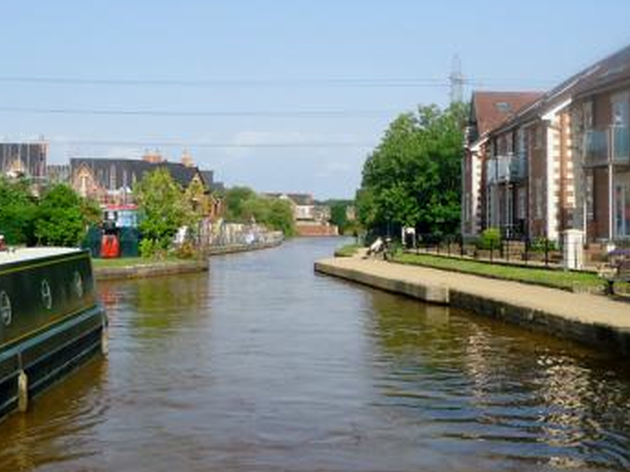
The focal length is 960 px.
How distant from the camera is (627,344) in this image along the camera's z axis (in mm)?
14798

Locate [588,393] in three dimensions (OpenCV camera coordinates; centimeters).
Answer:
(354, 204, 1231)

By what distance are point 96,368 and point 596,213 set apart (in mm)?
21362

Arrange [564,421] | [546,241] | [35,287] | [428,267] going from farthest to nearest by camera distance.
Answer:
[428,267] → [546,241] → [35,287] → [564,421]

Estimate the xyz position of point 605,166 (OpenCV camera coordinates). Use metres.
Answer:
(9.34, -2.24, 30.54)

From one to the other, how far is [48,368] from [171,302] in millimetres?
16310

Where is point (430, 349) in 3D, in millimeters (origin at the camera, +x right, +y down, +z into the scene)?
(2067, 2030, 17117)

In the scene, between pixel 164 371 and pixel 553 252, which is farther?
pixel 553 252

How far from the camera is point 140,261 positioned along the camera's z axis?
49.1 meters

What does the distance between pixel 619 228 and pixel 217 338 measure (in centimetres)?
1649

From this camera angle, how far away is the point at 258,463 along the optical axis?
8.98m

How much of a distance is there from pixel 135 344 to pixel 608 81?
18754mm

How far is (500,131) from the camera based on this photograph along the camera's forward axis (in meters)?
45.0

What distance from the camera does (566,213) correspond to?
36.3 m

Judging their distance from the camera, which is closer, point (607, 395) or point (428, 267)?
point (607, 395)

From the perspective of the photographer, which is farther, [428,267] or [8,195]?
[8,195]

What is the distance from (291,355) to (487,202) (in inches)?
1322

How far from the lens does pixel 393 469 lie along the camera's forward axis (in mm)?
8740

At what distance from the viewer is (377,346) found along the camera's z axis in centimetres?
1765

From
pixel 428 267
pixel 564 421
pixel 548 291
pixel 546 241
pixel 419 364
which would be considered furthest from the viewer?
pixel 428 267

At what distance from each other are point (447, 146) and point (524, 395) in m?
46.5

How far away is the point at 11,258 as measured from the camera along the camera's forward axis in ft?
42.1

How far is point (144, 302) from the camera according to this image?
29485mm
